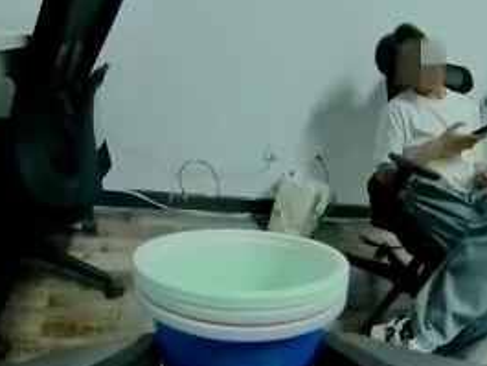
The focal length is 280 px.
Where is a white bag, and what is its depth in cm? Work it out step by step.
Location: (304, 201)
Opposite edges: (276, 200), (324, 211)
Size in the image = √((324 - 276)² + (211 - 200)²) = 49 px
Actual size ≈ 22.5 cm
Depth = focal length × actual size / size in the image = 280 × 22.5 / 49 = 128.6 cm
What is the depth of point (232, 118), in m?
1.196
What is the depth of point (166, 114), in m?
1.106
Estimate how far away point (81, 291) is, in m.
0.833
